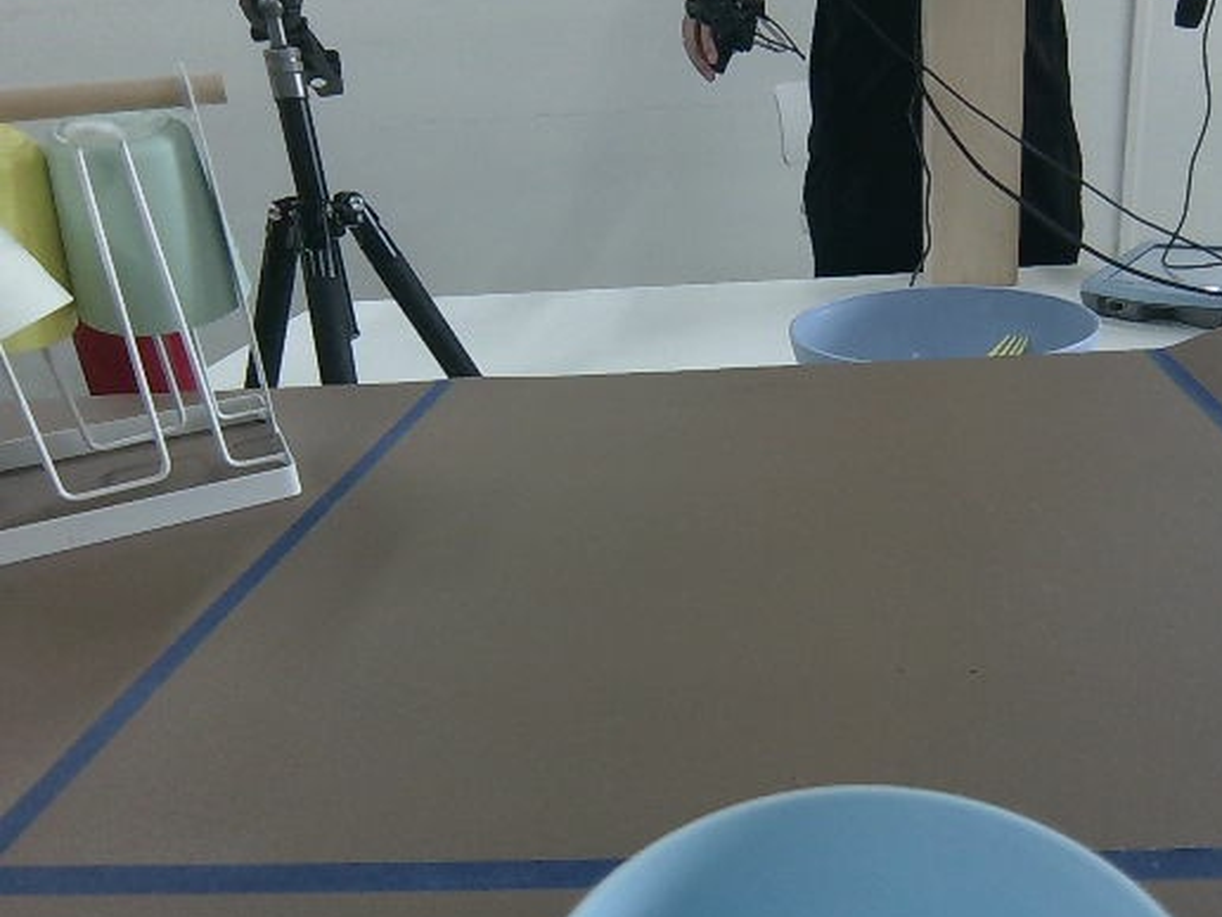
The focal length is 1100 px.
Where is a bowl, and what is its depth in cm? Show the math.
Pixel: (896, 325)
Edges: (789, 328), (1094, 316)
Apparent span = √((1094 - 789)² + (328 - 316)²) = 305 px
Real span ≈ 19.8 cm
Distance = focal length × real span / apparent span = 1100 × 19.8 / 305 = 71.4 cm
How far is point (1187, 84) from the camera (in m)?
2.308
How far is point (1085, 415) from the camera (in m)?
0.522
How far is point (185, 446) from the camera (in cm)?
52.5
